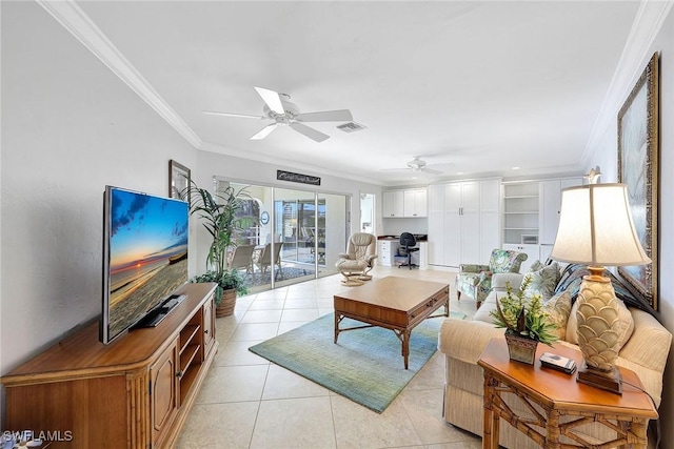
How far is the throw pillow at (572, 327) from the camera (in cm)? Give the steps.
Opposite edges: (566, 324), (634, 324)
Actual size: about 31.5 cm
Size in pixels = 634 - 566 = 68 px
Focal length: about 270 px
Depth = focal length * actual size / size in pixels = 270 * 31.5 / 68 = 125.1 cm
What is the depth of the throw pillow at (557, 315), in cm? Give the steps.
Opposite edges: (569, 291), (559, 339)
Actual size: about 29.2 cm
Size in pixels = sqrt((569 - 559)^2 + (339 - 291)^2) = 49 px
Depth = focal length * actual size / size in pixels = 270 * 29.2 / 49 = 160.9 cm
